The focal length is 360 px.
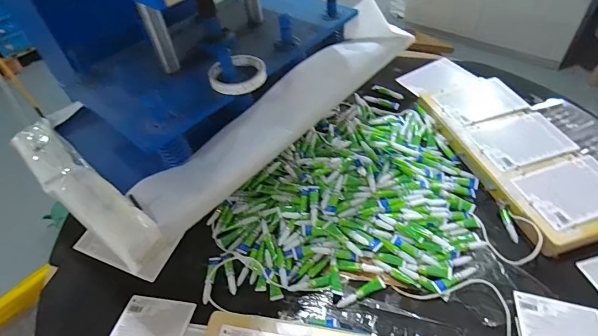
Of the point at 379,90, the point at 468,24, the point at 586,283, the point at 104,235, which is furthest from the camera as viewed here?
the point at 468,24

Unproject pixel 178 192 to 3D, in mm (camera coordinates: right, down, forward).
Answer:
(-174, 36, 514)

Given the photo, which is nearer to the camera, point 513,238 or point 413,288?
point 413,288

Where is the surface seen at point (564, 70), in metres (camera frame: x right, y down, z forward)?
(1.578, -0.576, 2.198)

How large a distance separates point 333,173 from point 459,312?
306mm

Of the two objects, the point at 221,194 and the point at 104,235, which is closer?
the point at 104,235

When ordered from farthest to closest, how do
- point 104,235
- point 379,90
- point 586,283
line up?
point 379,90
point 586,283
point 104,235

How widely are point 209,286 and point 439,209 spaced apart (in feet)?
1.362

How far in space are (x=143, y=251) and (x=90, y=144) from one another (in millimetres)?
314

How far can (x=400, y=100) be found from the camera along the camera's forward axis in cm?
88.0

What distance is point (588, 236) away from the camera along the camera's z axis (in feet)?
1.885

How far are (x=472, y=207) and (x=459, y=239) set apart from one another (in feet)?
0.254

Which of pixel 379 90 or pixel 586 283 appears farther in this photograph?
pixel 379 90

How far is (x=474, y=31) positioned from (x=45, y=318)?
2.627 m

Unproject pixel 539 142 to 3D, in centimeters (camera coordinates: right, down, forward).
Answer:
(46.2, -4.8, 70.1)

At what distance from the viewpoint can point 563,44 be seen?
209.7 centimetres

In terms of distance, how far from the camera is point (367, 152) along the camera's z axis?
72.4 centimetres

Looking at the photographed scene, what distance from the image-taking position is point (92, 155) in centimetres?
68.8

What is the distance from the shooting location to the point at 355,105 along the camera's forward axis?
2.806 ft

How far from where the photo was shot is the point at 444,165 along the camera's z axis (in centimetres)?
71.8

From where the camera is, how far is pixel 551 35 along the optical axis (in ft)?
6.924

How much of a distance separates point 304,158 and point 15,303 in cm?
75.5

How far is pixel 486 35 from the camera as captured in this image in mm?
2345
